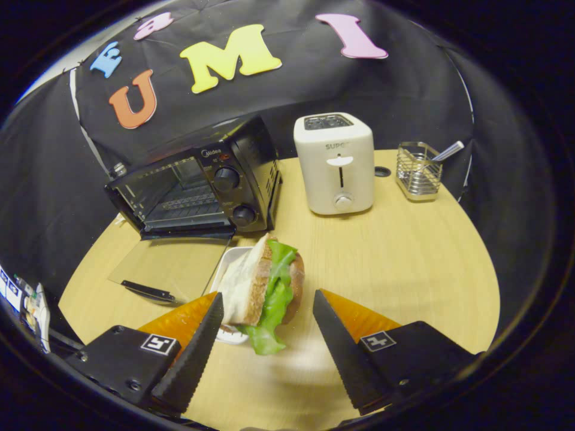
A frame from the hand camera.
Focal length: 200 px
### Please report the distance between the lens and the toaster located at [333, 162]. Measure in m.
I'd say 0.272m.

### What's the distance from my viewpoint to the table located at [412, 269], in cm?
Roughly 22.6cm from the viewpoint.

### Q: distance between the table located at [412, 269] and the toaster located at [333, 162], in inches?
I get 8.4in.

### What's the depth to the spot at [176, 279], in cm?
Depth: 29.5cm.

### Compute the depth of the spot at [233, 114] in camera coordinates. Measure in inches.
Around 23.0in.

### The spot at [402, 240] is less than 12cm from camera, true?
no

